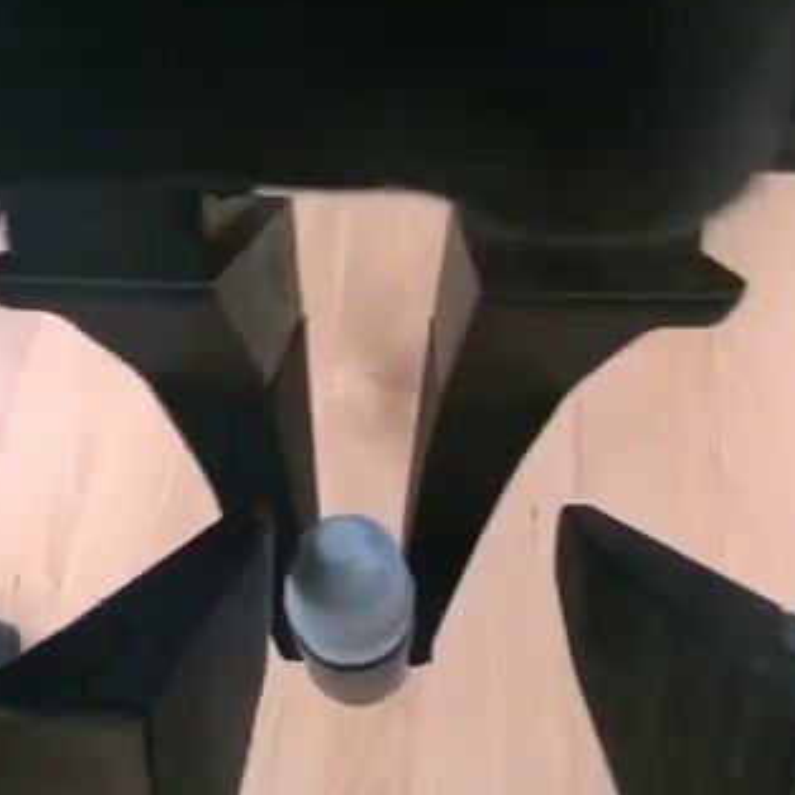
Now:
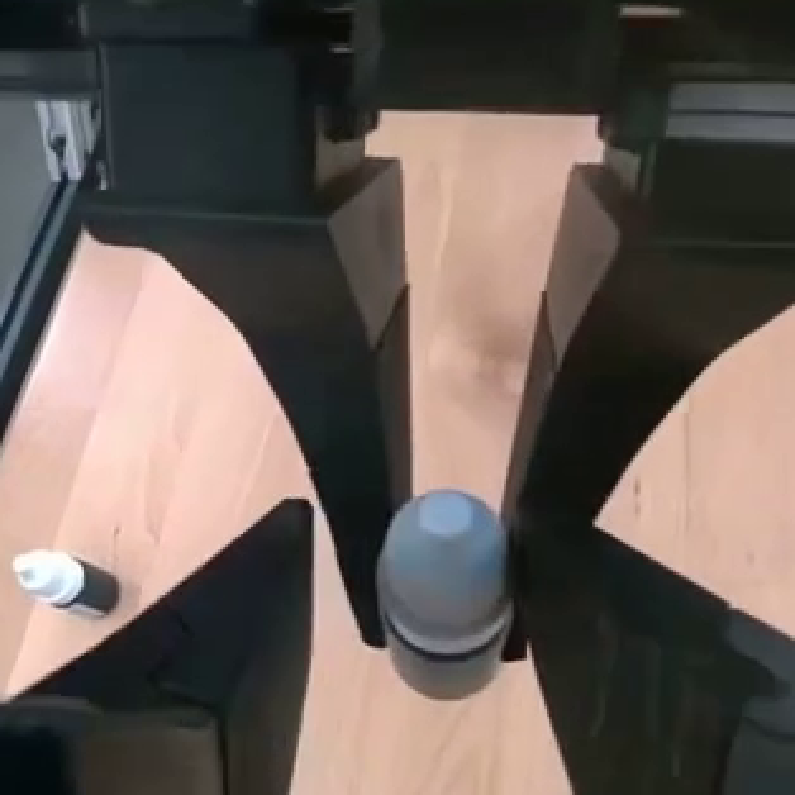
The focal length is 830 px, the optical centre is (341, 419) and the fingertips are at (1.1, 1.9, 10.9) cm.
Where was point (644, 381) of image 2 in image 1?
[513, 410]
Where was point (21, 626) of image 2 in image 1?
out of view
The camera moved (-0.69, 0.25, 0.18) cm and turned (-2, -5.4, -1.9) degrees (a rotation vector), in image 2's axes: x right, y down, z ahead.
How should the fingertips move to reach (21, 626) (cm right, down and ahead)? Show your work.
In image 1: out of view, so can't triangulate
Depth ≈ 32.6 cm
Right of the camera = (x − centre x) × depth / focal length = (21 − 341) × 32.6 / 830 = -12.6 cm
Down from the camera = (y − centre y) × depth / focal length = (626 − 419) × 32.6 / 830 = 8.1 cm
Offset = (right, down, depth) − fingertips = (-12.6, 8.1, 32.6) − (1.1, 1.9, 10.9) = (-13.7, 6.2, 21.7) cm
Between the fingers? no
